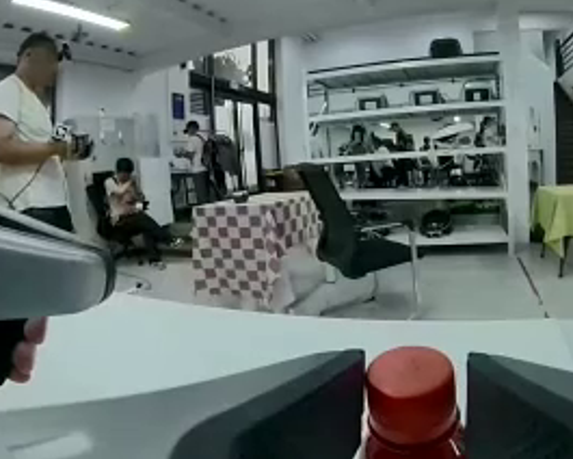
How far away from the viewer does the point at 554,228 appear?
5.718 ft

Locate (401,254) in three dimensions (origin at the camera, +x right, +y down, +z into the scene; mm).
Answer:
(602, 142, 1700)

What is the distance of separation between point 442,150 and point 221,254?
77.15 inches

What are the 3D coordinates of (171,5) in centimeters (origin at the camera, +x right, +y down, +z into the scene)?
(-143.7, -237.5, 336.6)

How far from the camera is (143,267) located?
4.042 metres

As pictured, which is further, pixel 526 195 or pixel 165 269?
pixel 165 269

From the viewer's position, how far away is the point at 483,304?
1807mm

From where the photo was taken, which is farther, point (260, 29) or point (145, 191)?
point (145, 191)

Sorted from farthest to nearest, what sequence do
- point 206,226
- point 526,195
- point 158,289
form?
point 158,289
point 526,195
point 206,226

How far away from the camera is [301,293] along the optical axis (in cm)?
258.4

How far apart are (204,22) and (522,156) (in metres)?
4.010

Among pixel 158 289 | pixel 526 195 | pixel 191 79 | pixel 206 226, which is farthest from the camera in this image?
pixel 191 79

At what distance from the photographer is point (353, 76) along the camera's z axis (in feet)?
9.998

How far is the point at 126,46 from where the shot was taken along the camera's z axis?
4.631m

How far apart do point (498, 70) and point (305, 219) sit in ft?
8.019

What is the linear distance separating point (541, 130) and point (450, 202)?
2365 mm

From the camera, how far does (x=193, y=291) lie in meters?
3.082

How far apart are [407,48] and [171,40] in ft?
11.872

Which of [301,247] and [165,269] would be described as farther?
[165,269]

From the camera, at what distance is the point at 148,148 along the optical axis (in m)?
5.191

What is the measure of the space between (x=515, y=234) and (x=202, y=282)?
110.98 inches

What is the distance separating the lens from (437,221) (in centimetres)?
297.8

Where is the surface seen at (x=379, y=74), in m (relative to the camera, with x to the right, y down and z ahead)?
(0.833, -1.531, 2.952)
